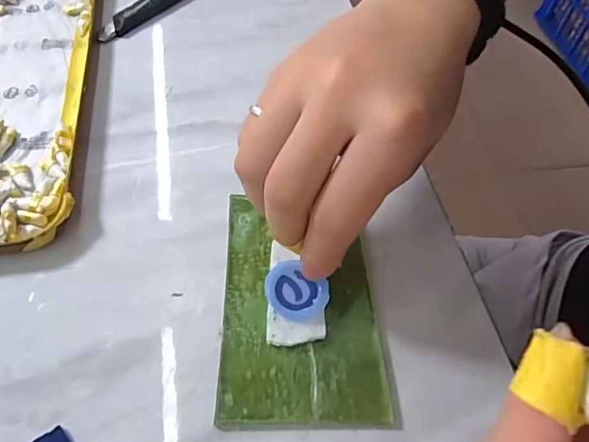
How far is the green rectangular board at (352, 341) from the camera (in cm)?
21.4
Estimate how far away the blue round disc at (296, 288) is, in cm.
21.0
